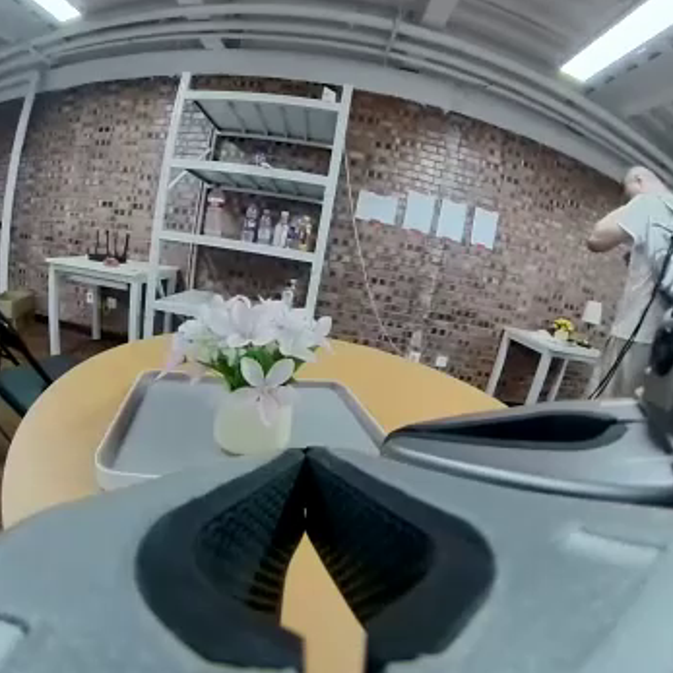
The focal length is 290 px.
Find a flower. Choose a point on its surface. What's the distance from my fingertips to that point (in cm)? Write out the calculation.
Where the fingertips would meet: at (326, 446), depth ~ 11.0 cm
Flower: at (270, 394), depth ~ 30.6 cm
Ahead = object depth - fingertip depth = 30.6 - 11.0 = 19.6 cm
Right of the fingertips ~ -4.7 cm
Down from the fingertips ~ 3.5 cm
Distance = sqrt(ahead**2 + right**2 + down**2) = sqrt(19.6**2 + (-4.7)**2 + 3.5**2) = 20.5 cm
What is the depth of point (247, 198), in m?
2.167
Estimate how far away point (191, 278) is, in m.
2.266
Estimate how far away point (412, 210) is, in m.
2.143
